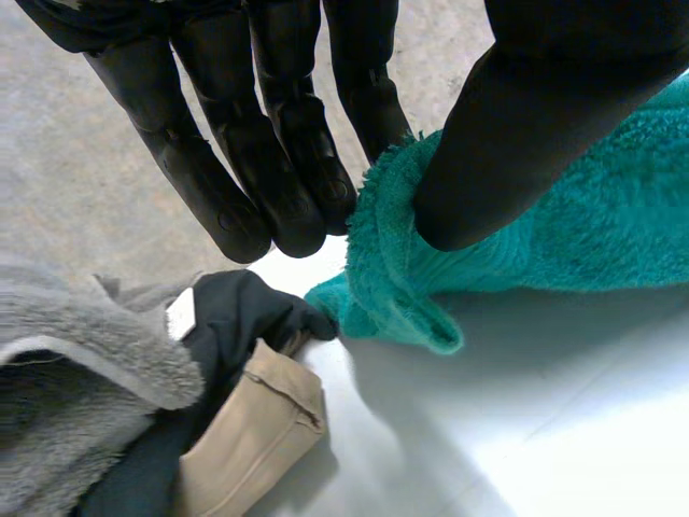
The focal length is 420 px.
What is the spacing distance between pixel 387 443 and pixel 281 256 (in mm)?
434

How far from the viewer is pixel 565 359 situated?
24.2cm

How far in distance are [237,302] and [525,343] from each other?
19.1 centimetres

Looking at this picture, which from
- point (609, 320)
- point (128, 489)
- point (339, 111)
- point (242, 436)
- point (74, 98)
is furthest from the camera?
point (339, 111)

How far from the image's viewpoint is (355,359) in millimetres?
338

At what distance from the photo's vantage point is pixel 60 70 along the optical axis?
549 mm

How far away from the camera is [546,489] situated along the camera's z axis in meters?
0.192

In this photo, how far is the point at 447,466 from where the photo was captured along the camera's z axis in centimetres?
22.6

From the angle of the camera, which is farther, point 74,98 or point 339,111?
point 339,111

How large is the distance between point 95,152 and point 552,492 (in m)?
0.646

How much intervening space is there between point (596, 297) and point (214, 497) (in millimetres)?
248

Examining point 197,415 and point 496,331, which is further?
point 496,331

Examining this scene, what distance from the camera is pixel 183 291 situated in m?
0.339

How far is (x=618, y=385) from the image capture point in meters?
0.216

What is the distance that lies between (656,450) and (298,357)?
262 mm

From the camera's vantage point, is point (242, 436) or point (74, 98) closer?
point (242, 436)

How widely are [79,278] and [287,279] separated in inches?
12.28

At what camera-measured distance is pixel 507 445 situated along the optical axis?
218 mm

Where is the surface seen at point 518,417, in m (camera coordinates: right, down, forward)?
(0.094, 0.084, 0.228)

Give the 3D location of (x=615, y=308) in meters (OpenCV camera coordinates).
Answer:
(0.163, 0.028, 0.254)

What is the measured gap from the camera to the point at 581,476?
0.621ft

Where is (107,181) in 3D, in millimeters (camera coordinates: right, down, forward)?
(-338, -115, 596)

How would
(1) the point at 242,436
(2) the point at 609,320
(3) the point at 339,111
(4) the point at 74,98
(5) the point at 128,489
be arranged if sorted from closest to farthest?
(5) the point at 128,489
(1) the point at 242,436
(2) the point at 609,320
(4) the point at 74,98
(3) the point at 339,111
